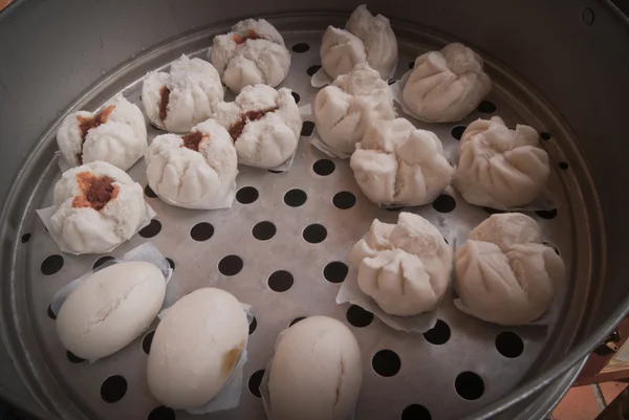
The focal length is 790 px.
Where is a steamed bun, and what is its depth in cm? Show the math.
Position in the image: (506, 271)
Opposite edges: (499, 323), (516, 213)
Apparent span = sqrt((516 - 499)^2 + (323 - 213)^2) = 111 px
True span ≈ 6.9 cm
Depth = focal length * true span / apparent span = 790 * 6.9 / 111 = 49.1 cm
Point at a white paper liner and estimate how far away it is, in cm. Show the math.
Position in the image: (62, 243)
Opposite edges: (46, 228), (150, 222)
Apparent span = sqrt((150 - 46)^2 + (228 - 222)^2) = 104 px
True span ≈ 7.3 cm
Depth = focal length * true span / apparent span = 790 * 7.3 / 104 = 55.5 cm
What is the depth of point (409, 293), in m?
0.48
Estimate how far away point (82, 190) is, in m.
0.54
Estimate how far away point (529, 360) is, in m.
0.48
